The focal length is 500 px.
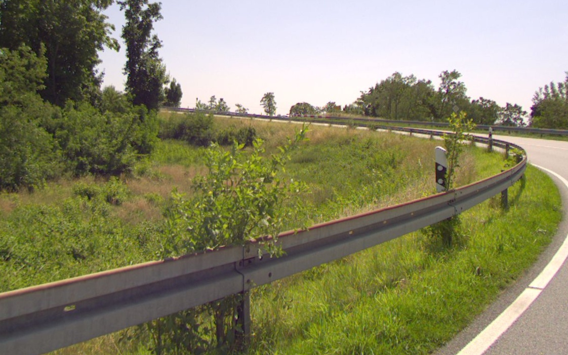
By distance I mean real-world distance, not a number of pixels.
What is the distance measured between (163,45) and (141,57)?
2701 millimetres

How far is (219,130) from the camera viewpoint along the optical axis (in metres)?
64.6

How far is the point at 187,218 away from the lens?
1925 centimetres

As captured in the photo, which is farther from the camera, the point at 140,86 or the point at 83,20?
the point at 140,86

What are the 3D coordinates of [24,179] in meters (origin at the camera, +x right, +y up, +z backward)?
(-13.17, -0.16, -24.00)

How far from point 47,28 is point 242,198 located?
25975 millimetres

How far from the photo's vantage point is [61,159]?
29.6 m

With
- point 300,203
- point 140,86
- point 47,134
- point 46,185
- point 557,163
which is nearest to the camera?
point 557,163

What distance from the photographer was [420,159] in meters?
25.7

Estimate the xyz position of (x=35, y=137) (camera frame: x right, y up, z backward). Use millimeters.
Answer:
(-14360, 2125, -27255)

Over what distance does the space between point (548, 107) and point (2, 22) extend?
4813 centimetres

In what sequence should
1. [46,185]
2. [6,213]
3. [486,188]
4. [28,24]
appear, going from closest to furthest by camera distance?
[486,188] < [6,213] < [46,185] < [28,24]

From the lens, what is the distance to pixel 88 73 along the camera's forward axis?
151 ft

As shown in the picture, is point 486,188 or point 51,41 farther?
point 51,41

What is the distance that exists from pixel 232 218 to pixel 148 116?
2975 cm

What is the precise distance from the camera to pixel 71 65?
38.3 metres

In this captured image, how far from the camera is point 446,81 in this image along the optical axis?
64.8 metres

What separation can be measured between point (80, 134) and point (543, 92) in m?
41.1

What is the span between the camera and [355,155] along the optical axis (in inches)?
1538

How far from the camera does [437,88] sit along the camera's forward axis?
2873 inches

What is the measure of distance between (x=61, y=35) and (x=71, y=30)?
8.87 ft

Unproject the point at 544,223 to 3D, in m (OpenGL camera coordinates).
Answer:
(3.91, -0.63, -8.54)

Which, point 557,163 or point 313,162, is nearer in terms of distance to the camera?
point 557,163
